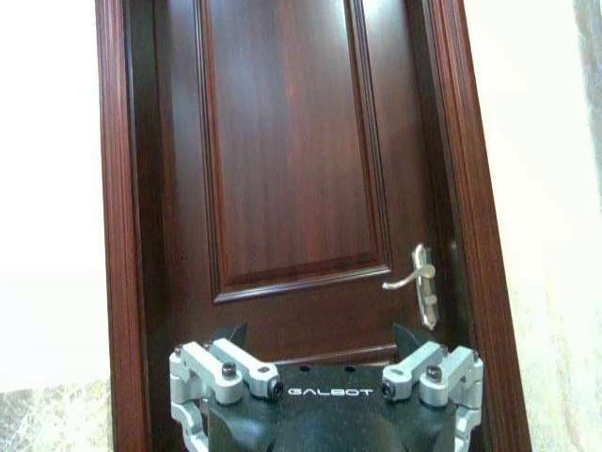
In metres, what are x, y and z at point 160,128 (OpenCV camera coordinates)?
(-0.387, -0.202, 0.811)

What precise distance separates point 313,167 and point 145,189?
0.41m

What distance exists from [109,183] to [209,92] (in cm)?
29.6

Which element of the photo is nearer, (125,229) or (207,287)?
(125,229)

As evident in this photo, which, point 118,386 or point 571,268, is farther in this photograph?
point 118,386

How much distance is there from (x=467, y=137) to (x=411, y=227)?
0.19m

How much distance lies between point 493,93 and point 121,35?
2.821ft

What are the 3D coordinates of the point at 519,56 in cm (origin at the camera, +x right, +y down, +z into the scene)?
(44.5, -27.1, 63.3)

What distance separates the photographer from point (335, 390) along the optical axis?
0.423 feet

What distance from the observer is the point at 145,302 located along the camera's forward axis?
68.7cm

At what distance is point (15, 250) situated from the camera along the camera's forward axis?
73.6 cm

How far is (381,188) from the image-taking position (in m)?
0.74

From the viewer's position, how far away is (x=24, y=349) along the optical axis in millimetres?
699

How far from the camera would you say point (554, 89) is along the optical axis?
0.62 metres

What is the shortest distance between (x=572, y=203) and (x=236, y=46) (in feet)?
2.66

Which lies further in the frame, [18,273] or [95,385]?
[18,273]

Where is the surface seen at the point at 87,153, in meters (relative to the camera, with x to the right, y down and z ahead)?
(-0.535, -0.139, 0.743)

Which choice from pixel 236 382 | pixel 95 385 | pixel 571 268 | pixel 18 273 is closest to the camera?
pixel 236 382

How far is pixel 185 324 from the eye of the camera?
2.491 ft

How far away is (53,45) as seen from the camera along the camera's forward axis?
2.580 ft

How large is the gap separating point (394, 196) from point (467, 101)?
211mm

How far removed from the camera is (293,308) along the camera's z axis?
2.416 ft

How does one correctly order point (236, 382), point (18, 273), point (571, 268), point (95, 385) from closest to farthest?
point (236, 382)
point (571, 268)
point (95, 385)
point (18, 273)
